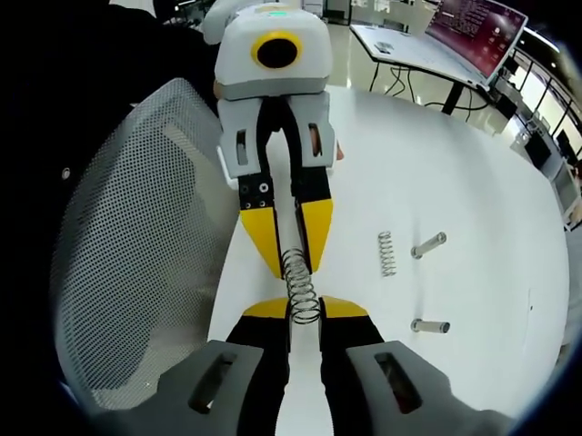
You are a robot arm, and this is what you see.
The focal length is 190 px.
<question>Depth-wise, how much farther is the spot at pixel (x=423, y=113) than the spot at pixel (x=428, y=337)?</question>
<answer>184 millimetres</answer>
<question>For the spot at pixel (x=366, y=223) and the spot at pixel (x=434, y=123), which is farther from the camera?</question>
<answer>the spot at pixel (x=434, y=123)</answer>
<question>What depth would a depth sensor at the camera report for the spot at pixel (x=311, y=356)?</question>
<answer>160 millimetres</answer>
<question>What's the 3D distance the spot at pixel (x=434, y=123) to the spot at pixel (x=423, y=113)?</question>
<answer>36 millimetres</answer>
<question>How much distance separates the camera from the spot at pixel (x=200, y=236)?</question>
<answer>225 millimetres</answer>
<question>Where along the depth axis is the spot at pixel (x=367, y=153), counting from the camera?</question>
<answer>277 millimetres</answer>
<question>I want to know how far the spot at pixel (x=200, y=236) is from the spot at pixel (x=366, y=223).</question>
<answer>209 millimetres</answer>
